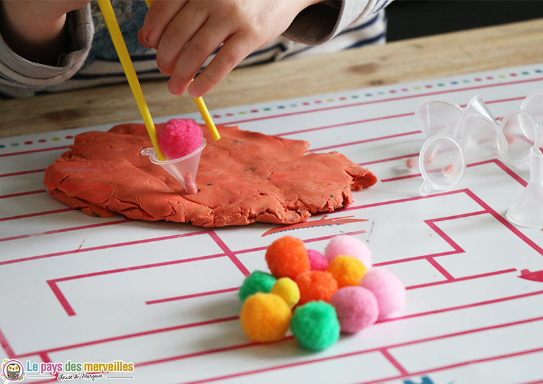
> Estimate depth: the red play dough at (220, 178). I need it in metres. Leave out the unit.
0.542
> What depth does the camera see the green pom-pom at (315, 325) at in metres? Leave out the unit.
0.412
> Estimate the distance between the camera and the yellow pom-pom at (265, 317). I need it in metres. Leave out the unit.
0.419
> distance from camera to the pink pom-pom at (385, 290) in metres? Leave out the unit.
0.433
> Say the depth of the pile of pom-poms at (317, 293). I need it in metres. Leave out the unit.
0.429
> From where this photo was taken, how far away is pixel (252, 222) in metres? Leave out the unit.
0.512
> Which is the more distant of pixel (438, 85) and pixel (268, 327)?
pixel (438, 85)
